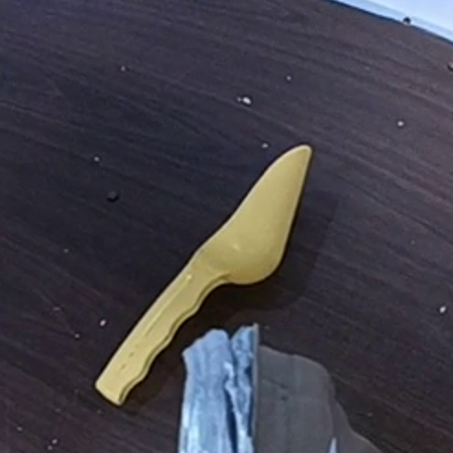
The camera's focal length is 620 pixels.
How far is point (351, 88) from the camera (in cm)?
54.6
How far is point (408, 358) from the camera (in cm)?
43.6
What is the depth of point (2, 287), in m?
0.46
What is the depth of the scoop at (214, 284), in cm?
43.7
